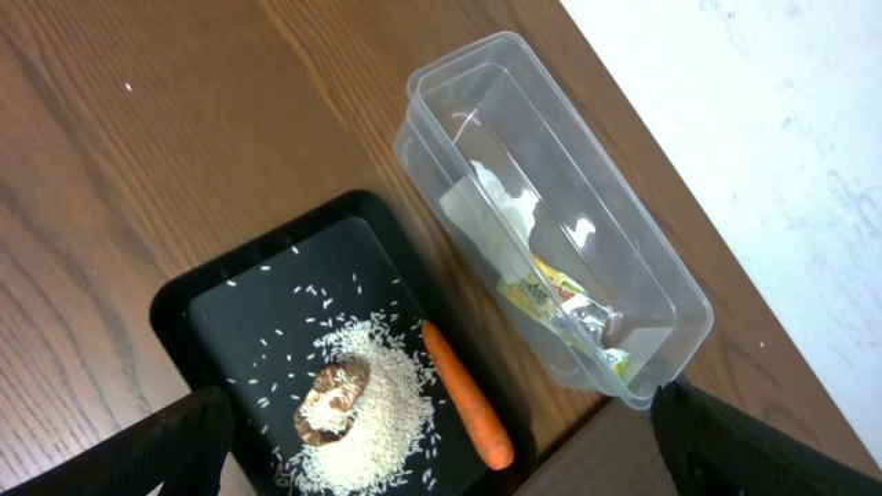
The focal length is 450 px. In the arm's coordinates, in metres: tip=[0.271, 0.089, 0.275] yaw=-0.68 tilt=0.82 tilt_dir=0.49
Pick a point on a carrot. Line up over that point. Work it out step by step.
Carrot: at (485, 429)
Spot straight below the gripper: (299, 384)
Error right in the picture ≈ 0.148 m
Error up in the picture ≈ -0.033 m
Picture right, in the arm's axes = (cos(yaw), sin(yaw)) = (cos(-0.68), sin(-0.68)) = (0.778, -0.629)
Picture up, in the arm's axes = (-sin(yaw), cos(yaw)) = (0.629, 0.778)
Move = error right * picture right + error up * picture up = 0.148 * (0.778, -0.629) + (-0.033) * (0.629, 0.778) = (0.094, -0.119) m
New position = tip + move = (0.271, 0.089) + (0.094, -0.119) = (0.365, -0.030) m
Distance to move = sqrt(0.094^2 + (-0.119)^2) = 0.152 m
Already lined up (within 0.02 m)? 0.152 >= 0.02, so no
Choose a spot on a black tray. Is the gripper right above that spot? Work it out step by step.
Black tray: at (212, 316)
Spot straight below the gripper: (299, 384)
Error right in the picture ≈ -0.068 m
Error up in the picture ≈ 0.049 m
Picture right, in the arm's axes = (cos(yaw), sin(yaw)) = (cos(-0.68), sin(-0.68)) = (0.778, -0.629)
Picture up, in the arm's axes = (-sin(yaw), cos(yaw)) = (0.629, 0.778)
Move = error right * picture right + error up * picture up = -0.068 * (0.778, -0.629) + 0.049 * (0.629, 0.778) = (-0.022, 0.081) m
New position = tip + move = (0.271, 0.089) + (-0.022, 0.081) = (0.249, 0.170) m
Distance to move = sqrt((-0.022)^2 + 0.081^2) = 0.084 m
Lined up (within 0.02 m)? 0.084 >= 0.02, so no
